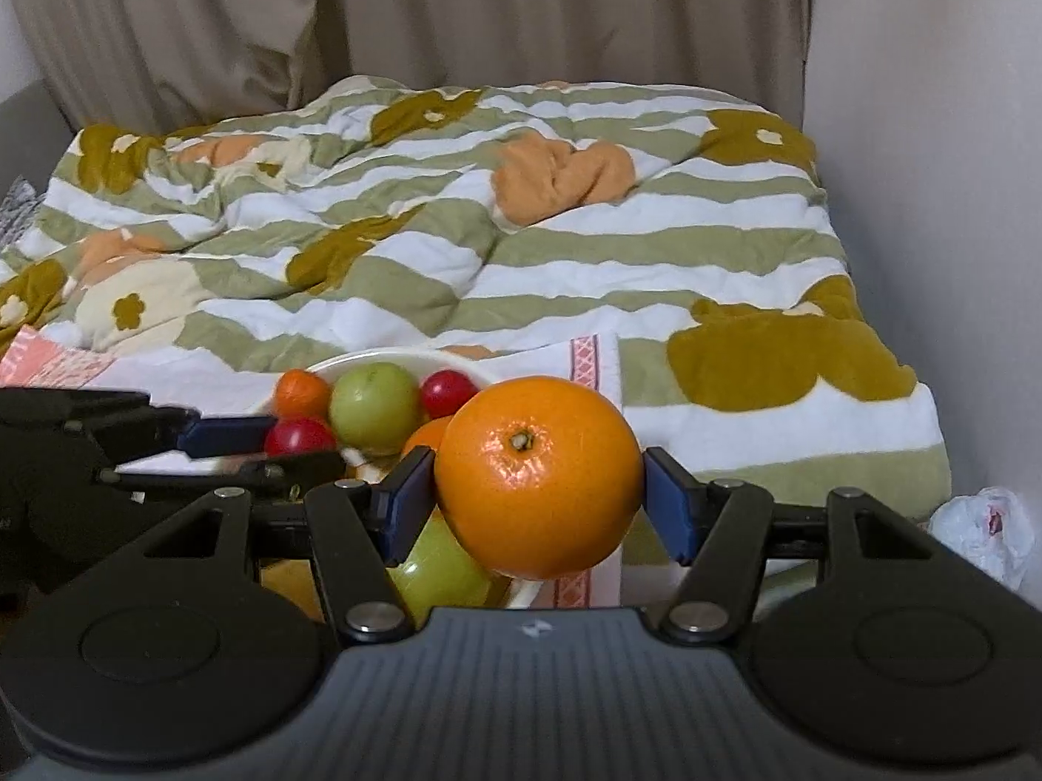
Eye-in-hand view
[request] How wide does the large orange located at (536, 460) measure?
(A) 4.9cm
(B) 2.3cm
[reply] (A) 4.9cm
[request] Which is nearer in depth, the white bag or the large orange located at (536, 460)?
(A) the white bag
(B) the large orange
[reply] (B) the large orange
